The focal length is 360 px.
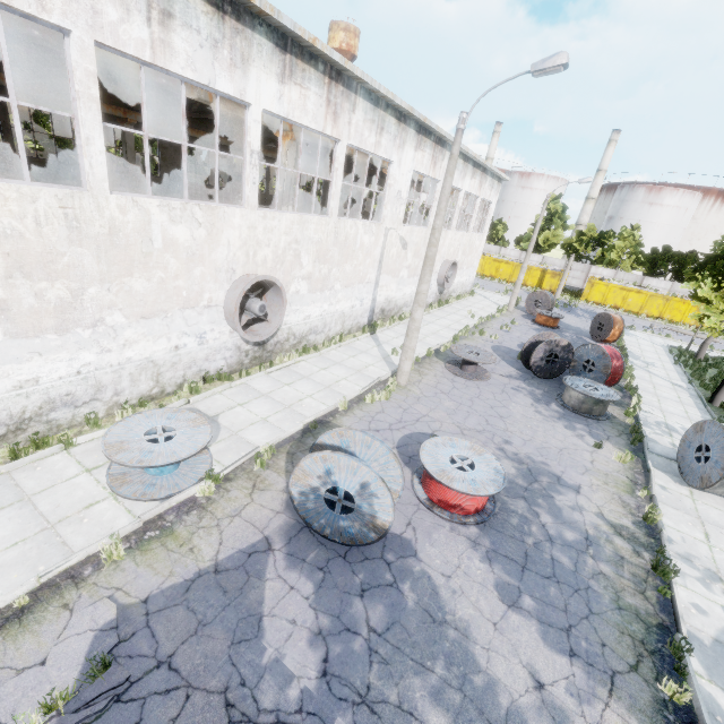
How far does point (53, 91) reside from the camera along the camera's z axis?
1739 centimetres

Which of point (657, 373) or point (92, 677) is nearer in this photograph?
point (92, 677)

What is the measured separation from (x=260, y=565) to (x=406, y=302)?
732 inches

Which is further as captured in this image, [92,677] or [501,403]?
[501,403]

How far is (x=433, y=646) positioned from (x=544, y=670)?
175cm

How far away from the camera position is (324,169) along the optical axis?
34.2 meters

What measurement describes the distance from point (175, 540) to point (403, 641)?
429 cm

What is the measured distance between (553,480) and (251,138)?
1268 cm

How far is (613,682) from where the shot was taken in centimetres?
563

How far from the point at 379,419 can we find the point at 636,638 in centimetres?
733

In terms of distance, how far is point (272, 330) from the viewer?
12.5 m

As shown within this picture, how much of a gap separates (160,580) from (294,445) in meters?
4.23

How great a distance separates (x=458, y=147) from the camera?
1091 centimetres

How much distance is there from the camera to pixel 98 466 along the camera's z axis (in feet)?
25.8

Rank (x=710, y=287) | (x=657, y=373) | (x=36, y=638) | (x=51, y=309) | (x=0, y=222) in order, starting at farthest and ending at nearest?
(x=657, y=373)
(x=710, y=287)
(x=51, y=309)
(x=0, y=222)
(x=36, y=638)

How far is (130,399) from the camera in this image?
976 cm

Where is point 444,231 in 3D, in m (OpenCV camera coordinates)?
(5.42, -8.63, 23.91)

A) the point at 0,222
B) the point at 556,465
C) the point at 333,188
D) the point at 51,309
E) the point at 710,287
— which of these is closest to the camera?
the point at 0,222

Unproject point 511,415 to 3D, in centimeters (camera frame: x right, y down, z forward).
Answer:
(546, 196, 1319)

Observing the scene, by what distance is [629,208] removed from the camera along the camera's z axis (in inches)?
2611

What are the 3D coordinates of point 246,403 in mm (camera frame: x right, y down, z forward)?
(-3541, 1261, 11055)

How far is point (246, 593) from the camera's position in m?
5.95
